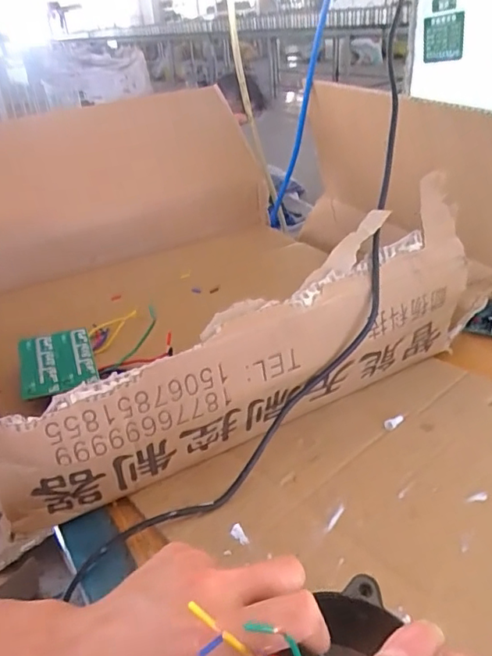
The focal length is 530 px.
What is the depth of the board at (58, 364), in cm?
47.7
